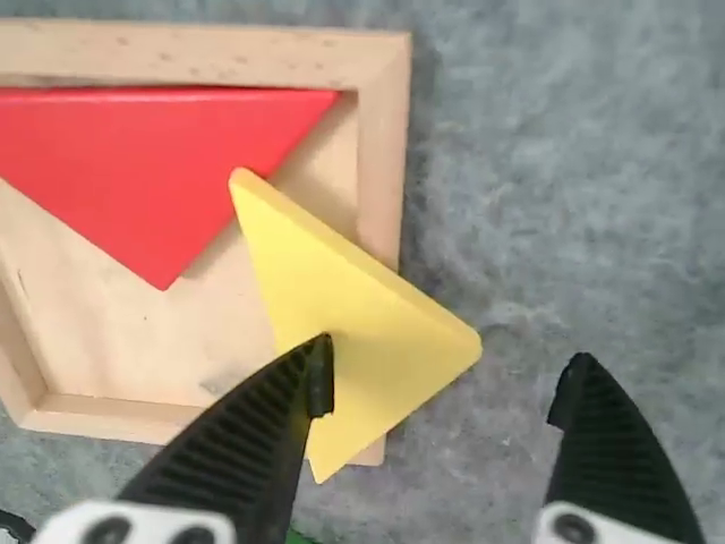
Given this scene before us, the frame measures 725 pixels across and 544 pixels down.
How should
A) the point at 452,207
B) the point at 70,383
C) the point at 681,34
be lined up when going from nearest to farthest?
1. the point at 681,34
2. the point at 452,207
3. the point at 70,383

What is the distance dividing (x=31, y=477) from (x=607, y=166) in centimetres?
23.5

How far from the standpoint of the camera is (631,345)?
0.468 feet

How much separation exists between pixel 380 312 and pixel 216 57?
0.066m

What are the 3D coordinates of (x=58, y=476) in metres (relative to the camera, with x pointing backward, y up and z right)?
(-0.205, -0.084, -0.119)

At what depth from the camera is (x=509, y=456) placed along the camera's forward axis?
0.564ft

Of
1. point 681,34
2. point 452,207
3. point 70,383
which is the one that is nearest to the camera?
point 681,34

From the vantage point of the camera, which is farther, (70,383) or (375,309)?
(70,383)

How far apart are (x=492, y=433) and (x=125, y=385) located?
12.2cm

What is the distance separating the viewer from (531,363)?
15.0 cm

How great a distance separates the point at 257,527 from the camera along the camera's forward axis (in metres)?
0.077

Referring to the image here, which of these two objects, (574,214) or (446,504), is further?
(446,504)

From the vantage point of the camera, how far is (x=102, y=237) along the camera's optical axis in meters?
0.132

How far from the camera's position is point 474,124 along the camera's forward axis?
0.115 metres

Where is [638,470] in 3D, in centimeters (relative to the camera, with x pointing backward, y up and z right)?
(-8.5, -3.4, 4.6)

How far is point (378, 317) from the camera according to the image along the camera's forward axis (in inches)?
4.83

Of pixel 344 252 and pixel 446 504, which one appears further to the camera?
pixel 446 504

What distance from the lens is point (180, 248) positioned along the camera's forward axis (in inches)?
5.20

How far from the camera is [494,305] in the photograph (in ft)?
0.459

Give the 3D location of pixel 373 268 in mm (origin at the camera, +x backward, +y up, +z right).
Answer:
(-118, 0, 4)

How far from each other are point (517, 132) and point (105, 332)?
5.20 inches

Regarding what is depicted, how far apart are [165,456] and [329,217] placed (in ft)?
0.218

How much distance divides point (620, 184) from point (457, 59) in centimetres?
4.8
